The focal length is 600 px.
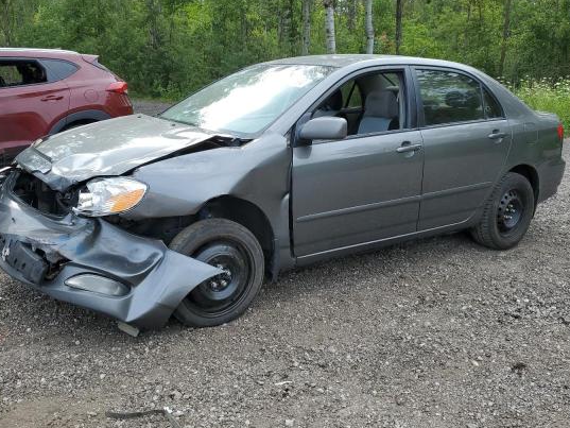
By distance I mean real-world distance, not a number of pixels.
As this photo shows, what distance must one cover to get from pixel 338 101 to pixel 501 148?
4.79 ft

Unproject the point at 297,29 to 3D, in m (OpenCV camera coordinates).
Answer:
(0.42, -6.16, 19.86)

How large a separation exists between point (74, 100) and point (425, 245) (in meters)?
4.81

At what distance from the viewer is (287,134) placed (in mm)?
3891

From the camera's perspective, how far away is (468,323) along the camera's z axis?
4.03 m

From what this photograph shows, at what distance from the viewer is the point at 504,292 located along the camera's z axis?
4.52 meters

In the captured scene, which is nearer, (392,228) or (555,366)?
(555,366)

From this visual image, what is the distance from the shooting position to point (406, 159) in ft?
14.5

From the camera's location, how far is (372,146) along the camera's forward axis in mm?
4272

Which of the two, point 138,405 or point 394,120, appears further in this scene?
point 394,120

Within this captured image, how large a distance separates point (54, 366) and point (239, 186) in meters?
1.45

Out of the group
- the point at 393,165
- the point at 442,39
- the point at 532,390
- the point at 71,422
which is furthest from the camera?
the point at 442,39

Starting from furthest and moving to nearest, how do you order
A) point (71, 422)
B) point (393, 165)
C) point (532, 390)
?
point (393, 165)
point (532, 390)
point (71, 422)

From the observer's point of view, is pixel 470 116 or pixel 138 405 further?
pixel 470 116

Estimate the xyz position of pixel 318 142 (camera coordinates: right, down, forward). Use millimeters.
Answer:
(229, -480, 4039)

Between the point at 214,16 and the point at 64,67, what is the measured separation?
39.4 ft

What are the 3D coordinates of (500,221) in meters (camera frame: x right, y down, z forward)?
(1.88, 0.06, 5.31)

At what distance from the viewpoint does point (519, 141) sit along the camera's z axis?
5207mm

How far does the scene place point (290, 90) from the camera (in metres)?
4.23

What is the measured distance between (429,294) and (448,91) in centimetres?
165

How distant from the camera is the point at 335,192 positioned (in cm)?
408

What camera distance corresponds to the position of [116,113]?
26.1 feet

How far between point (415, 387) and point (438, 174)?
1928mm
